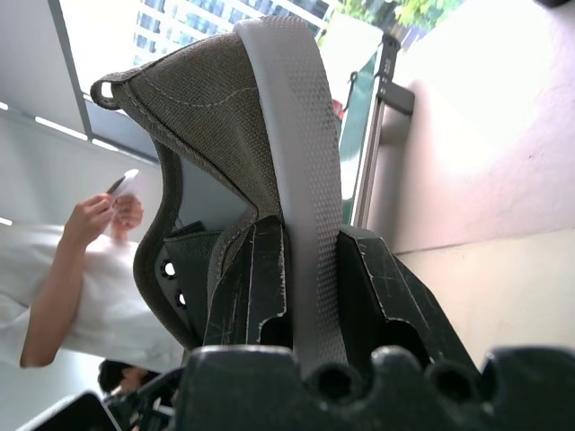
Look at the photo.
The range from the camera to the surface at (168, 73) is 3.8 in.
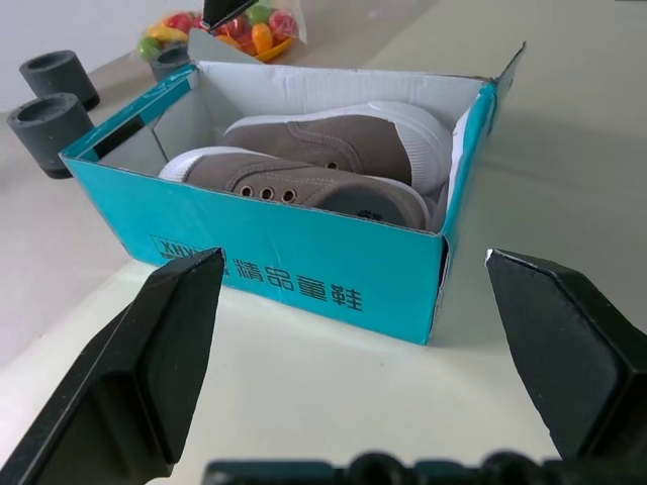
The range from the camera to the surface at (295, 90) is 10.1 in.
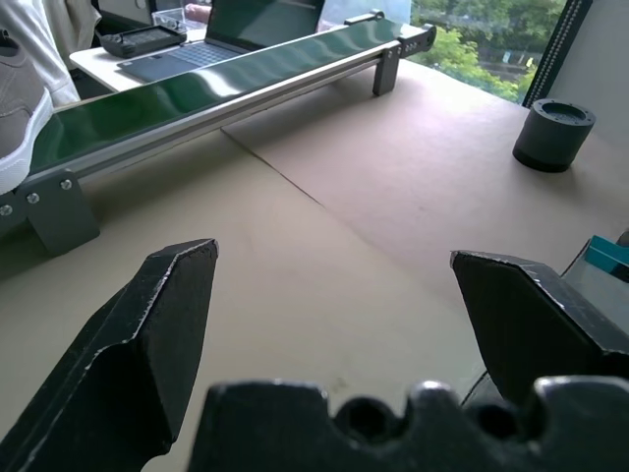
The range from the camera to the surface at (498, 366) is 3.2 in.
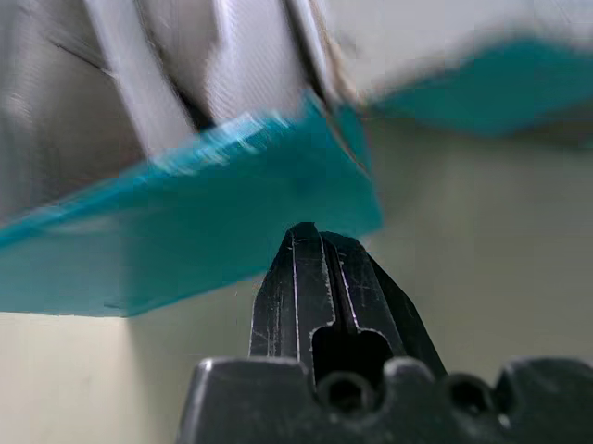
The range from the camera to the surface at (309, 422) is 1.9 in.
